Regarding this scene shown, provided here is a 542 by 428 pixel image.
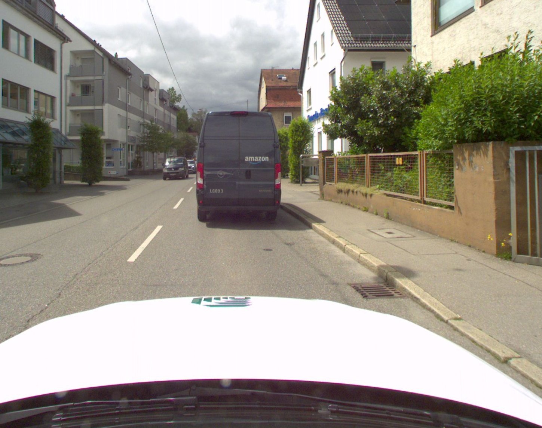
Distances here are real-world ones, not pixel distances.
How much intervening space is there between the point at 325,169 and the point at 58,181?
1970 cm

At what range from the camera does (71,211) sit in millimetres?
10940

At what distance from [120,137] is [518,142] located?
1417 inches

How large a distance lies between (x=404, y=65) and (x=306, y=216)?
4.98 m

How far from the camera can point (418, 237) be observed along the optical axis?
6.93 metres

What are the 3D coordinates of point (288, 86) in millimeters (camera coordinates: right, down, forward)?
(2100, -16115, 45671)

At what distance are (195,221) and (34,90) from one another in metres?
18.7

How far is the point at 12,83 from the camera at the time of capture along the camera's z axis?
17.9 metres

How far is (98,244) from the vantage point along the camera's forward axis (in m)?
6.41

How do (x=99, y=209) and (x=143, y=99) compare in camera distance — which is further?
(x=143, y=99)

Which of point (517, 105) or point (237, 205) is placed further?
point (237, 205)

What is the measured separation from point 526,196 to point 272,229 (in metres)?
4.46

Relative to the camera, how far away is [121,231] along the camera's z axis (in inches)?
299

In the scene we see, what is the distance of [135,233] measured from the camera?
7.43m

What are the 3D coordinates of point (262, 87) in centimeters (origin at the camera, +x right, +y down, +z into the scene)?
(-137, -1780, 5023)

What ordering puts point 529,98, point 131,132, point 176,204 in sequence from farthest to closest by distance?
1. point 131,132
2. point 176,204
3. point 529,98

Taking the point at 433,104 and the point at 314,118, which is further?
the point at 314,118

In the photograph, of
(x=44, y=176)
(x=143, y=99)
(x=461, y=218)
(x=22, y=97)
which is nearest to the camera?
(x=461, y=218)

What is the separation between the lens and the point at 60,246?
244 inches

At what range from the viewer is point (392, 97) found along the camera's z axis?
9.60 metres

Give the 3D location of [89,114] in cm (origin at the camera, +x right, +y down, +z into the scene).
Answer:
(-1821, -966, 3299)

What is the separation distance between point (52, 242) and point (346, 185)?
7974mm

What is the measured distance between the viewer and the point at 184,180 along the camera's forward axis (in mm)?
27632
